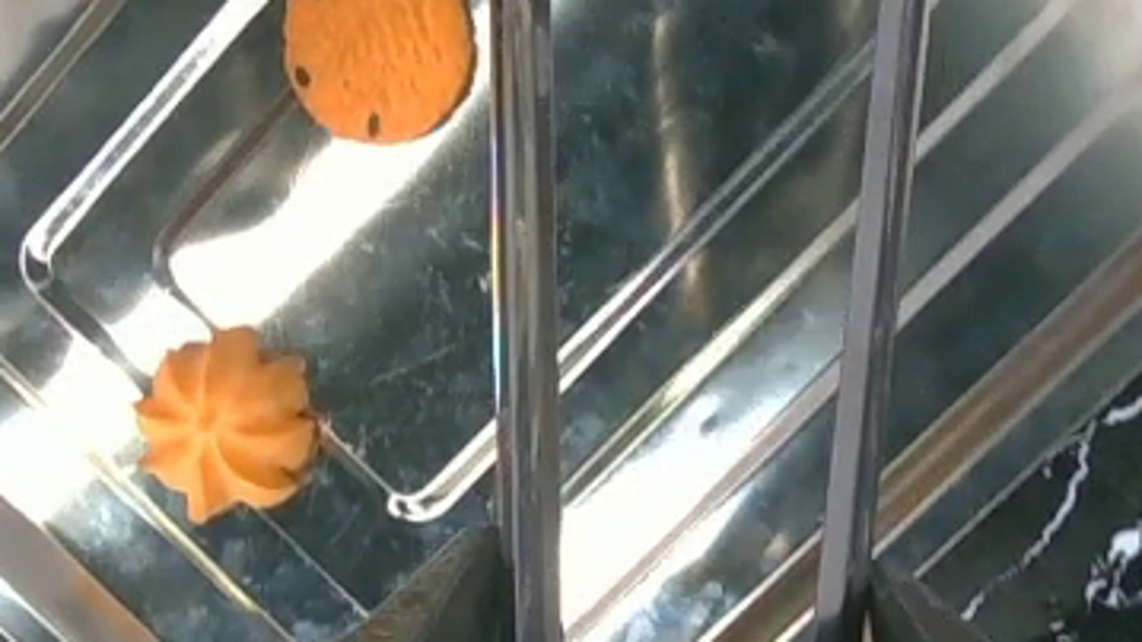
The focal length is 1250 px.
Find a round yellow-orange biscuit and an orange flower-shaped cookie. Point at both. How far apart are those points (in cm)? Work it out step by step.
Round yellow-orange biscuit: at (380, 33), depth ≈ 26.6 cm
Orange flower-shaped cookie: at (224, 421), depth ≈ 27.7 cm
Gap across the image ≈ 9.1 cm
Depth gap = 27.7 - 26.6 = 1.1 cm
Distance = √(gap across the image² + depth gap²) = √(9.1² + 1.1²) = 9.2 cm
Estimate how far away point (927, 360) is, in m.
0.275
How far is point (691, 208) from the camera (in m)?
0.275
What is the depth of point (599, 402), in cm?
28.3
